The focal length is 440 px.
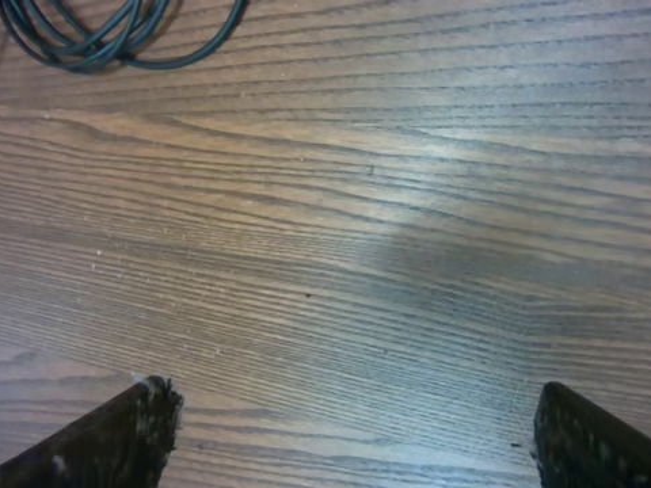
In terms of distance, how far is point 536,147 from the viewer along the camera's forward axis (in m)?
0.19

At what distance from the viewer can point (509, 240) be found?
0.20 meters

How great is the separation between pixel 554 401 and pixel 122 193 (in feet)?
0.85

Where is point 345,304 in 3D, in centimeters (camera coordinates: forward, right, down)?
(23.2, 1.1, 3.2)

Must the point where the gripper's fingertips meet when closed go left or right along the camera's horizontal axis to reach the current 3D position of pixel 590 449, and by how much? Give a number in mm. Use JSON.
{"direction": "right", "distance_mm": 36}

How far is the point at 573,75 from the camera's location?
6.96 inches

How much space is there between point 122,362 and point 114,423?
245 mm

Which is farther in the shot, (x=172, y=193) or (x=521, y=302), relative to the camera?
(x=172, y=193)

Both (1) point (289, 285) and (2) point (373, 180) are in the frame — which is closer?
(2) point (373, 180)

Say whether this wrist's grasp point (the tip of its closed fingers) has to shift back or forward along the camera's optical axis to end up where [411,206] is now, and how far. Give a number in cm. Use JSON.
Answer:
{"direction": "forward", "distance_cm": 11.6}

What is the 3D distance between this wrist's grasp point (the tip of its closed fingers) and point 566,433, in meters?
0.04

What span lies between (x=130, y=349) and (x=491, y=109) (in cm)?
25.6

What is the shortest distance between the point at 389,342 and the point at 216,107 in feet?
0.51

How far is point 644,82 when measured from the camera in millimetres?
168

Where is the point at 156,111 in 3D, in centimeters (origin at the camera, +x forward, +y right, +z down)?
(25.3, -9.4, -7.4)

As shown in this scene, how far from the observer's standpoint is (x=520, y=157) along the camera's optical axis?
19.0 centimetres

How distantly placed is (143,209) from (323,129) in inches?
4.81

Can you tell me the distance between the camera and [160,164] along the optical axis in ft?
0.85

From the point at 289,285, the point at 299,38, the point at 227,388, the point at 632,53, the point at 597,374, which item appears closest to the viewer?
the point at 632,53

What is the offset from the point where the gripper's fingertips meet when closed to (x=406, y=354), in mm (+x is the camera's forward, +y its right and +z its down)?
(131, 34, 23)

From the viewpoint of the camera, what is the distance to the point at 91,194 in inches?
11.03

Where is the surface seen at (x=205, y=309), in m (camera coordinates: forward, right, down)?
(0.265, -0.070, 0.039)

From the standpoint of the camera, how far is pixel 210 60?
0.24 metres

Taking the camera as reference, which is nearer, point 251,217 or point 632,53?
point 632,53

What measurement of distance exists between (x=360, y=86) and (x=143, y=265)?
0.550 feet

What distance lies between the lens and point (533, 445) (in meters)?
0.21

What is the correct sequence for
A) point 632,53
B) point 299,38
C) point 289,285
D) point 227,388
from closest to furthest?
point 632,53 < point 299,38 < point 289,285 < point 227,388
